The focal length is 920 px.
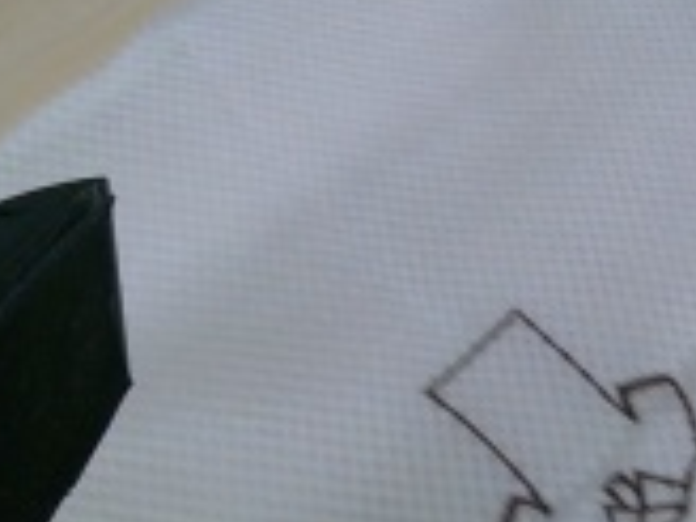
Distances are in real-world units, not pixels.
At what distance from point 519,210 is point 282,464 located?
0.313 feet

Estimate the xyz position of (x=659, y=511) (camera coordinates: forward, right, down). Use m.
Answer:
(0.220, 0.076, 0.061)

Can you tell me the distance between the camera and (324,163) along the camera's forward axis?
272 mm

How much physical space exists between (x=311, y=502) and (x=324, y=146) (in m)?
0.103

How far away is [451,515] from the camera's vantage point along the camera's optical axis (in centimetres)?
22.5

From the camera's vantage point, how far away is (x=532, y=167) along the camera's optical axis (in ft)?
0.869

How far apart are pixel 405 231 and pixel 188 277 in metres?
0.061

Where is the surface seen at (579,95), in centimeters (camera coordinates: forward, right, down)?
(27.4, 7.1, -5.1)

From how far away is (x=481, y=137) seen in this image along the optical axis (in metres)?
0.271

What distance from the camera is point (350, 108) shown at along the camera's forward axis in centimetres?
28.0

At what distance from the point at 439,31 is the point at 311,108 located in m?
0.049

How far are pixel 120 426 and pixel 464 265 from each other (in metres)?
0.099

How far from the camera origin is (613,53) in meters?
0.280

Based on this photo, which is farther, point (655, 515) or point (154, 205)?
point (154, 205)

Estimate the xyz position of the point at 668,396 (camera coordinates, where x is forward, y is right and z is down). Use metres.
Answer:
(0.232, 0.083, 0.035)

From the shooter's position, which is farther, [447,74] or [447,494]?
[447,74]

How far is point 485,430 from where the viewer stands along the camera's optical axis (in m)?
0.233

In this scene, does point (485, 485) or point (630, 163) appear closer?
point (485, 485)

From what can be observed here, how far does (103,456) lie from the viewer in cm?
24.1

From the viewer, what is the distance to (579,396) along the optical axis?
23.5 cm
